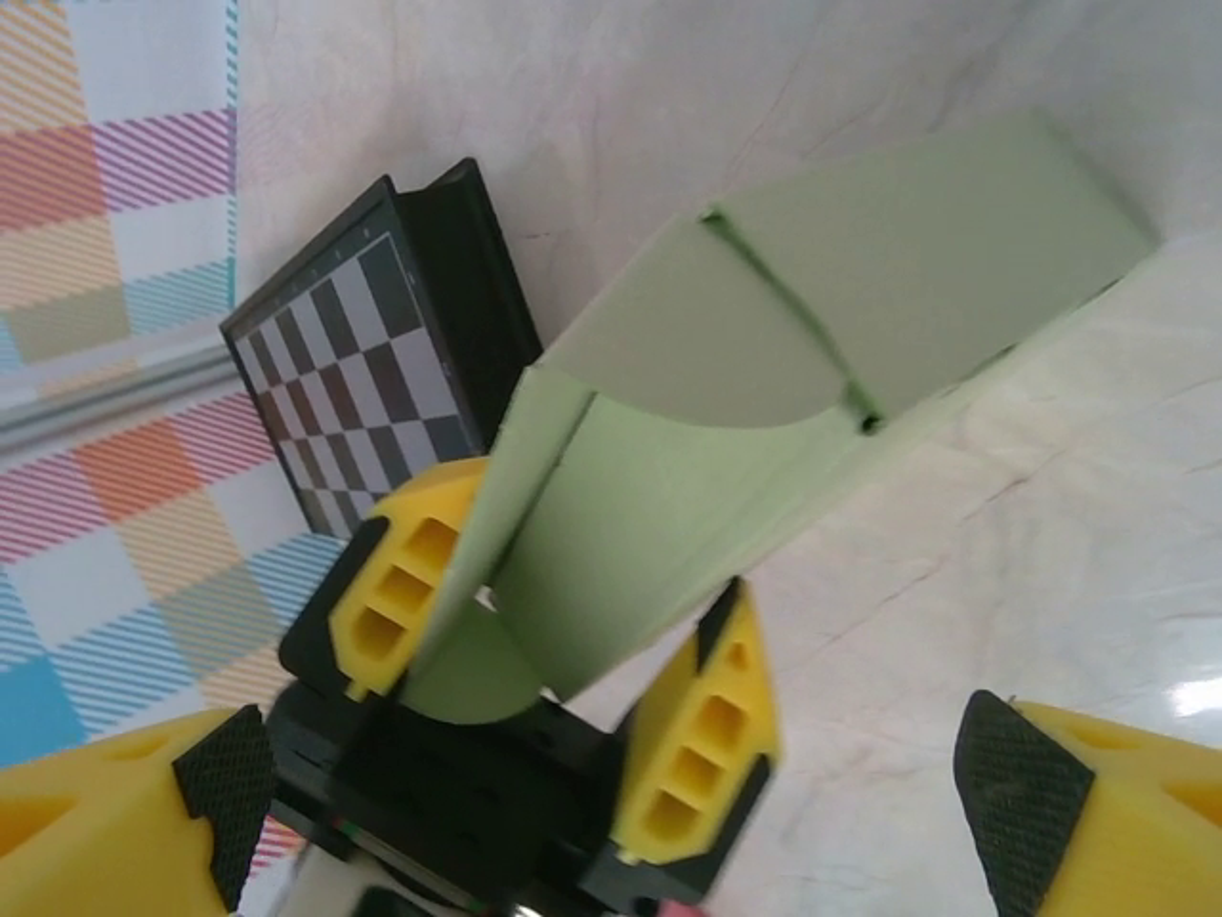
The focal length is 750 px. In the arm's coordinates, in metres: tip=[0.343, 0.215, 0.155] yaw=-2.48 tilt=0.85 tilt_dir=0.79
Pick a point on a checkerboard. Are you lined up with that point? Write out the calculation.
Checkerboard: pixel (346, 371)
Spot straight below the gripper: (1073, 389)
Gap right in the image: about -0.329 m
Gap up in the image: about -0.092 m (measured in the arm's xy plane; from this camera angle, the point appears above the landing spot)
Image right, in the arm's axes = (cos(yaw), sin(yaw)) = (cos(-2.48), sin(-2.48)) = (-0.789, -0.614)
Image up, in the arm's axes = (-sin(yaw), cos(yaw)) = (0.614, -0.789)
Move = gap right * image right + gap up * image up = -0.329 * (-0.789, -0.614) + (-0.092) * (0.614, -0.789) = (0.203, 0.275) m
Target = tip + move = (0.343, 0.215) + (0.203, 0.275) = (0.546, 0.490) m
Length of the move = sqrt(0.203^2 + 0.275^2) = 0.342 m
Lined up (within 0.02 m)? 0.342 >= 0.02, so no
